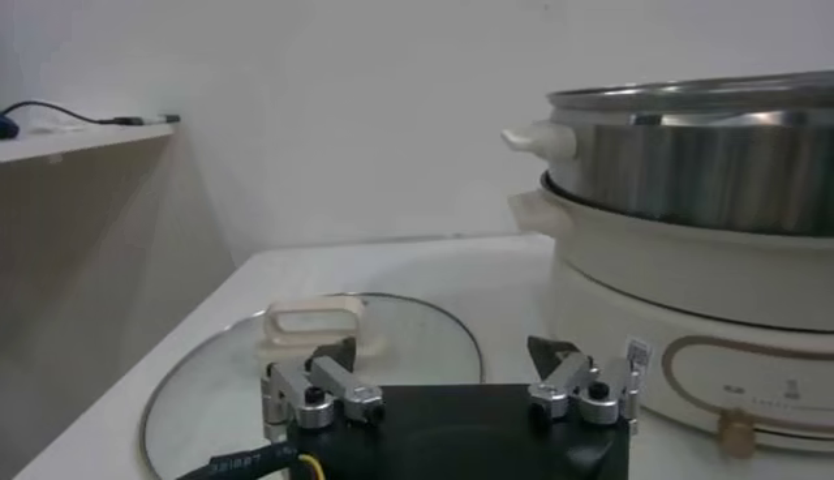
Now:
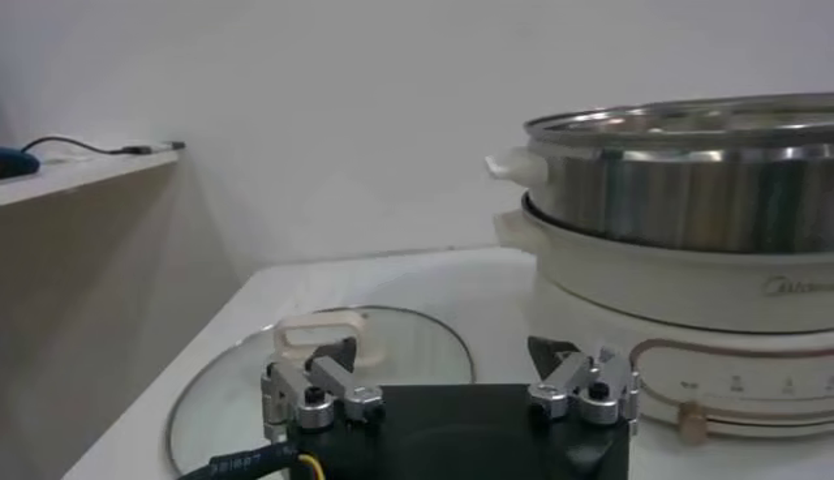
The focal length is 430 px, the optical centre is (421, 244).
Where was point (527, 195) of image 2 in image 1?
[547, 174]
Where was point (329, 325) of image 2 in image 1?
[324, 310]
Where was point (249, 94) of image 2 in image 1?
[249, 65]
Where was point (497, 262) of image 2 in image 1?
[507, 252]
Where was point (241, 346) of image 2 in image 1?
[229, 331]
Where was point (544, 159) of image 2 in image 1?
[571, 130]
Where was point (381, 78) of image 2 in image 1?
[389, 52]
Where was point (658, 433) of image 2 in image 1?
[696, 443]
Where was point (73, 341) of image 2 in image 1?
[61, 322]
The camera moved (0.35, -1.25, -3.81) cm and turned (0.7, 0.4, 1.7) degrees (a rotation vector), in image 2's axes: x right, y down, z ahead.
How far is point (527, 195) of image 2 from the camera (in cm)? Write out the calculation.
Same point in image 1: (547, 174)
Lens distortion: small
With the camera's turn undone = (547, 174) rotated by (-0.7, -0.4, -1.7) degrees = (541, 176)
Disparity in y = 176 - 195 = -19 px
Pixels from centre = 176 - 244 = -68 px
Depth = (focal length * move down - pixels from centre * move ahead) / disparity = (430 * (-1.25) - (-68) * (-3.81)) / (-19) = (-537.5 - 259.08) / (-19) = -796.58 / (-19) = 41.9 cm
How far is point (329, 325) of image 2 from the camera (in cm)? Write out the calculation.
Same point in image 1: (324, 310)
Lens distortion: small
With the camera's turn undone = (324, 310) rotated by (-0.7, -0.4, -1.7) degrees = (323, 318)
Disparity in y = 318 - 325 = -7 px, too small to triangulate
Depth by eye: about 38.7 cm
